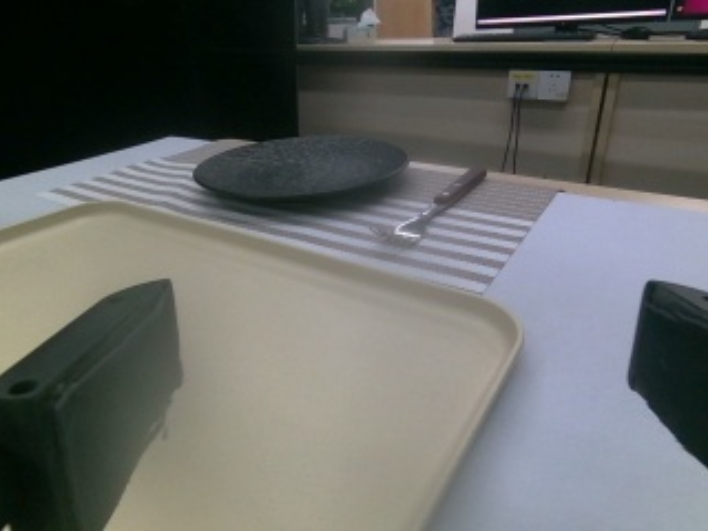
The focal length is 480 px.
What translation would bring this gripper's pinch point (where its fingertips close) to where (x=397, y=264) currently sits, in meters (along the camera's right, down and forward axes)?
(0.018, -0.007, 0.207)

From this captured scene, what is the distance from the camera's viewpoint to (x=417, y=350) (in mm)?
230

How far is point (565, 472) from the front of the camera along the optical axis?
17.0 centimetres

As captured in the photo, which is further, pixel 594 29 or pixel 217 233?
pixel 594 29

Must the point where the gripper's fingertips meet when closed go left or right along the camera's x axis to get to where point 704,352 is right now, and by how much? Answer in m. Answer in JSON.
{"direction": "right", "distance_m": 0.040}

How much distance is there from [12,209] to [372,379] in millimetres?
416

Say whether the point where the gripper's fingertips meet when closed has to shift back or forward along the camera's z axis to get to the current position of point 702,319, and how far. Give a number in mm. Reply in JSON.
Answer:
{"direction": "back", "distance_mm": 44}

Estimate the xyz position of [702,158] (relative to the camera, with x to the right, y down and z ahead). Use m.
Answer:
(0.942, -0.290, 1.278)

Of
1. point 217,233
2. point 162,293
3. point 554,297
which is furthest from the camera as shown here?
point 217,233

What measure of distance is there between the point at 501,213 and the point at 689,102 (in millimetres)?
1206

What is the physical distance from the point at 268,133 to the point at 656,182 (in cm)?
113.1

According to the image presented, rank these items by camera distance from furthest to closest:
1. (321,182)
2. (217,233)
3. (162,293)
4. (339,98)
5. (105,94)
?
1. (339,98)
2. (105,94)
3. (321,182)
4. (217,233)
5. (162,293)

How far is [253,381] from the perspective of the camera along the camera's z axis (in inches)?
8.47

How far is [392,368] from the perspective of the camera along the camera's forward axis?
0.219m

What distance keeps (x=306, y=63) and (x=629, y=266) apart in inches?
59.63

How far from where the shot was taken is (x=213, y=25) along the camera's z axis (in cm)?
119.8

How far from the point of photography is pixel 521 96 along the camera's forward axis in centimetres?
142.2

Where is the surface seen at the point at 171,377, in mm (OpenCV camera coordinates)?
(-31, 19, 83)

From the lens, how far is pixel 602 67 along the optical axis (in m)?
1.248

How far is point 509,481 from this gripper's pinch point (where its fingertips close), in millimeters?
100

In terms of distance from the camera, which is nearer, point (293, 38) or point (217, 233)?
point (217, 233)

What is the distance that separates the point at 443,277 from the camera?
0.301 m

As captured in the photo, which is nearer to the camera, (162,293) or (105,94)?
(162,293)

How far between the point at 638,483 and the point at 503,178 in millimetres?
378

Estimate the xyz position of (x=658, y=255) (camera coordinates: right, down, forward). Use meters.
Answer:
(0.203, -0.007, 0.316)

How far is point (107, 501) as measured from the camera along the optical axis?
0.064 metres

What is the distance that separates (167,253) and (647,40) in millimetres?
1391
